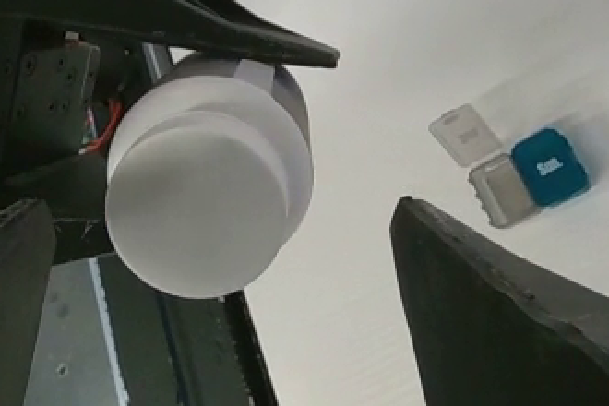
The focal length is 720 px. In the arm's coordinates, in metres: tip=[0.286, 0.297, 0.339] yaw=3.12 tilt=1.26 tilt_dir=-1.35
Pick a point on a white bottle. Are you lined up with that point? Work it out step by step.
White bottle: at (209, 154)
Where the gripper would land if lowered straight down: (234, 214)
Gap right in the picture ≈ -0.001 m
Gap up in the picture ≈ 0.012 m
Picture right, in the arm's axes = (cos(yaw), sin(yaw)) = (cos(3.12), sin(3.12)) = (-1.000, 0.022)
Picture up, in the arm's axes = (-sin(yaw), cos(yaw)) = (-0.022, -1.000)
Move = gap right · picture right + gap up · picture up = -0.001 · (-1.000, 0.022) + 0.012 · (-0.022, -1.000) = (0.001, -0.012) m
New position = tip + move = (0.286, 0.297) + (0.001, -0.012) = (0.287, 0.285) m
Distance to move = √(0.001² + (-0.012)²) = 0.012 m
Lined up (within 0.02 m)? 0.012 < 0.02, so yes
